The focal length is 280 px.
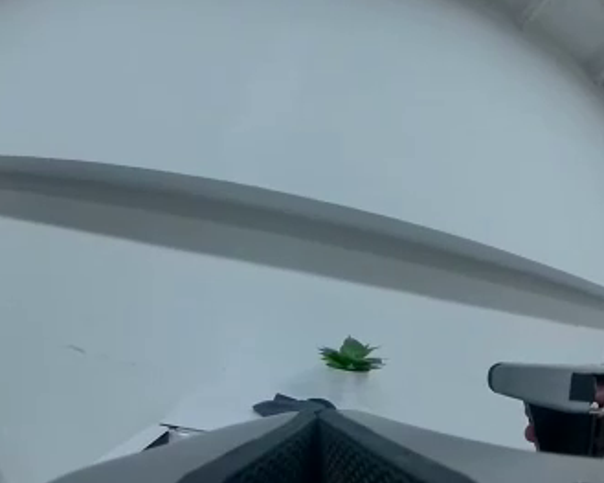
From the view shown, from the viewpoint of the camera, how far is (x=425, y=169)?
73.3cm

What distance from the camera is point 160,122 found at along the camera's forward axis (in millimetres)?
679

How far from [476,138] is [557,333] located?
0.848 metres

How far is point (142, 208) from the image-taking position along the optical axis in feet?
2.506

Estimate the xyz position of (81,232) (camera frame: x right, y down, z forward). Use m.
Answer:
(-0.663, -0.045, 0.723)

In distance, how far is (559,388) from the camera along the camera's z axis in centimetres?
12.9

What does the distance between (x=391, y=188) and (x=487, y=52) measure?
3.071 feet

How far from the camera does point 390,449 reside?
0.067 metres

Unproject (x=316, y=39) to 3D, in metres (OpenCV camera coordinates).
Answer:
(0.042, -0.665, 0.823)

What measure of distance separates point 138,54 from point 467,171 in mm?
1069

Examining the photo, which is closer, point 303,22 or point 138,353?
point 138,353

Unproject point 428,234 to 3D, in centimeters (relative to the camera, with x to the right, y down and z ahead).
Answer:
(34.9, -2.6, 72.7)

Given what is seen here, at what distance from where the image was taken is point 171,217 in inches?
30.24

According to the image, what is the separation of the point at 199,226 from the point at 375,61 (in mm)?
761

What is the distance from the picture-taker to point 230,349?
0.696 m

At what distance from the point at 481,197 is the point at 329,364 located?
2.136ft

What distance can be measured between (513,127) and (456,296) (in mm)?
671

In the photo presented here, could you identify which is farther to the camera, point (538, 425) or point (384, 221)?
point (384, 221)

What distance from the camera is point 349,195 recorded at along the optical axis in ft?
2.236

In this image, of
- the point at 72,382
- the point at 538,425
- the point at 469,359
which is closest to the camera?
the point at 538,425

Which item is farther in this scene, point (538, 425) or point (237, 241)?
point (237, 241)

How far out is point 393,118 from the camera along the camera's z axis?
76.7 centimetres

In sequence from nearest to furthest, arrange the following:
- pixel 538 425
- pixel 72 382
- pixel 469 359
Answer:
pixel 538 425 < pixel 72 382 < pixel 469 359
